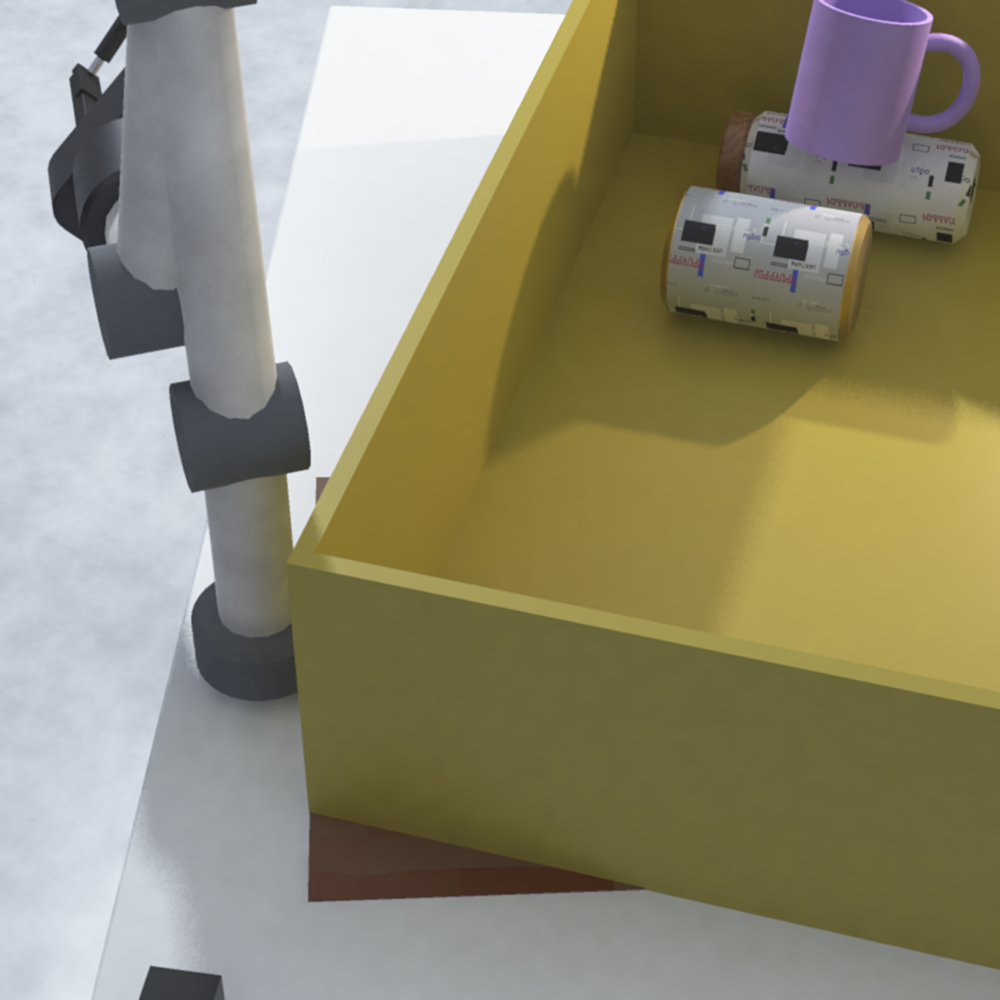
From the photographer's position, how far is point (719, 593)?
1.391m

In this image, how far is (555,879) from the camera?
1.255 metres

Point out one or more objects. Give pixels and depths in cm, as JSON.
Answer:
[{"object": "plug", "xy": [108, 46], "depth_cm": 148.5}, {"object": "can", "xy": [765, 263], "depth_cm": 149.9}]

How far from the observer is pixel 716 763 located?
3.864 ft

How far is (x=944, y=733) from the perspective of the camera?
44.22 inches

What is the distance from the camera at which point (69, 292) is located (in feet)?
8.482

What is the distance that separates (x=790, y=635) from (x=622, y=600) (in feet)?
0.294

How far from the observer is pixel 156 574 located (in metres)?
2.297

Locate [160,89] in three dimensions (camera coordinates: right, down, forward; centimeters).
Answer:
(-14.6, -17.6, 113.9)

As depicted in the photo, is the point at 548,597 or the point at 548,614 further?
the point at 548,597

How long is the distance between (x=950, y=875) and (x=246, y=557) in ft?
1.205

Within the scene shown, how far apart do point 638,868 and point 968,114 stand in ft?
1.950

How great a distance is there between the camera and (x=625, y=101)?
1.654 meters

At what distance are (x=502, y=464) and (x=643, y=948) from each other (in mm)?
337

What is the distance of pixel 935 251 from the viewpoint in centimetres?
160.3

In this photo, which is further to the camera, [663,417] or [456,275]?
[663,417]

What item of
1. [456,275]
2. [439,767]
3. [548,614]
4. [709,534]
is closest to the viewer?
[548,614]

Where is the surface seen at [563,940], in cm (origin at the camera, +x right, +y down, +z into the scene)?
(2.9, 20.4, 123.0)
